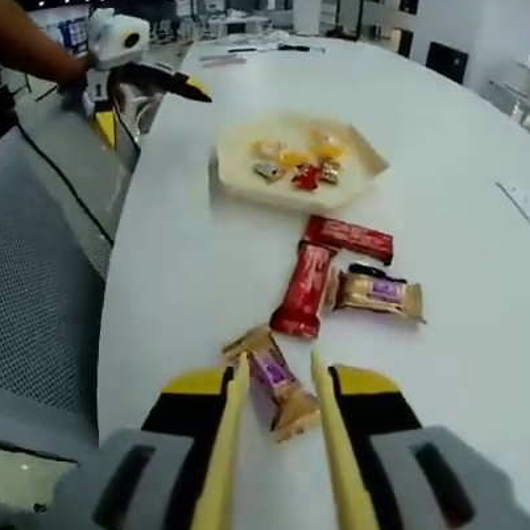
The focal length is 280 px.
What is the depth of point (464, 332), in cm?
20.2
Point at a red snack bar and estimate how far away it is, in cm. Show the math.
Location: (328, 232)
Opposite edges: (307, 226), (392, 251)
Size in pixels = √((392 - 307)² + (251 - 226)²) = 89 px
Physical size ≈ 8.5 cm
Depth = focal length × physical size / size in pixels = 280 × 8.5 / 89 = 26.7 cm
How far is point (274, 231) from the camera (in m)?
0.275
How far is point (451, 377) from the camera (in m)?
0.176
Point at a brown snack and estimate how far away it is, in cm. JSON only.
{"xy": [298, 412], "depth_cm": 14.8}
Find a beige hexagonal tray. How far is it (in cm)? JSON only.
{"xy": [290, 128], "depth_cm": 39.6}
